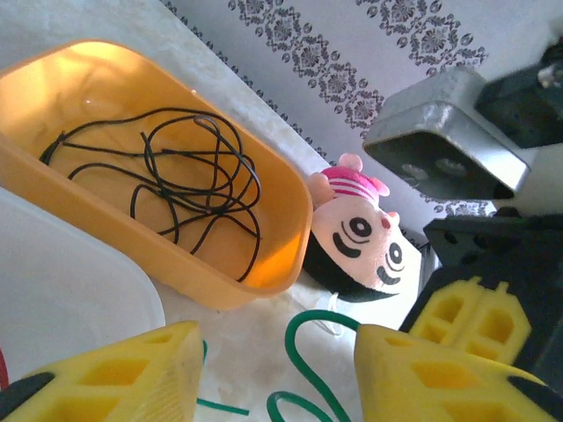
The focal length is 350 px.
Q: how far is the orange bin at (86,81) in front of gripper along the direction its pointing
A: Estimated 250 mm.
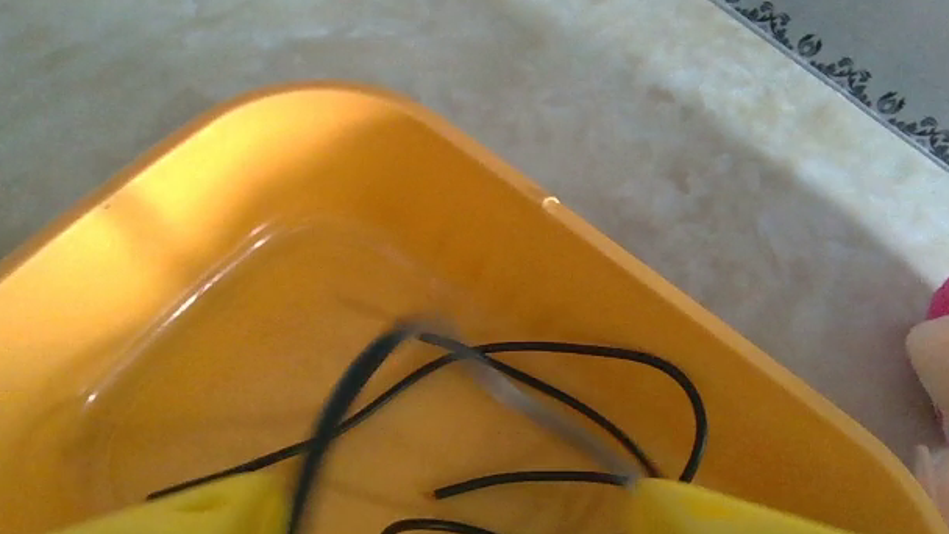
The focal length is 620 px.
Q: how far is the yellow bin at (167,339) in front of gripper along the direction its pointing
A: Estimated 105 mm.
